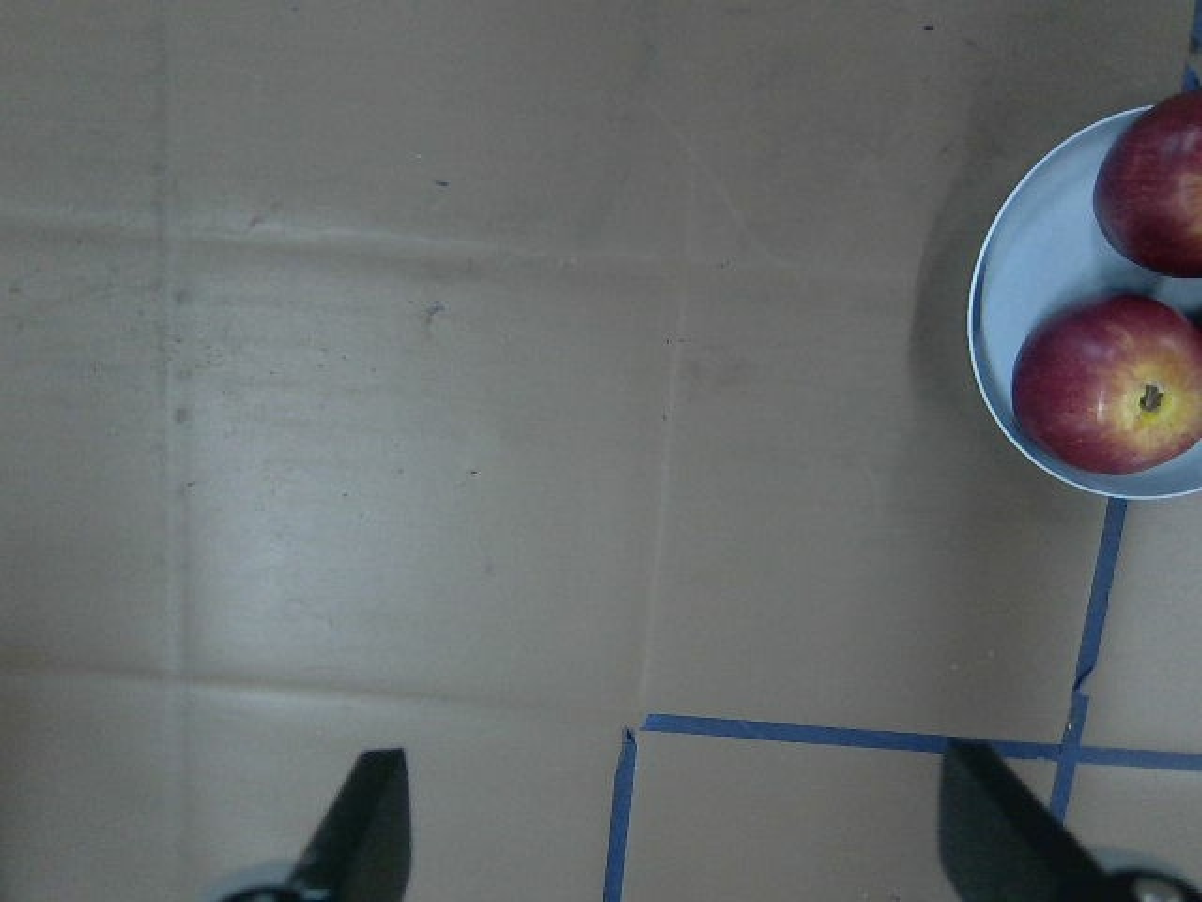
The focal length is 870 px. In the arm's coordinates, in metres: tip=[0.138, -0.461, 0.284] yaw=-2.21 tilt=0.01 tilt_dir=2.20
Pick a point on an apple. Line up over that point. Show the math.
Apple: at (1109, 374)
Spot straight below the gripper: (634, 504)
Error right in the picture ≈ 0.197 m
Error up in the picture ≈ 0.063 m
Picture right, in the arm's axes = (cos(yaw), sin(yaw)) = (cos(-2.21), sin(-2.21)) = (-0.597, -0.803)
Picture up, in the arm's axes = (-sin(yaw), cos(yaw)) = (0.803, -0.597)
Move = error right × picture right + error up × picture up = 0.197 × (-0.597, -0.803) + 0.063 × (0.803, -0.597) = (-0.067, -0.196) m
Goal = tip + move = (0.138, -0.461) + (-0.067, -0.196) = (0.071, -0.657) m
Length of the move = √((-0.067)² + (-0.196)²) = 0.207 m
Lined up before the move (within 0.02 m)? 0.207 ≥ 0.02, so no
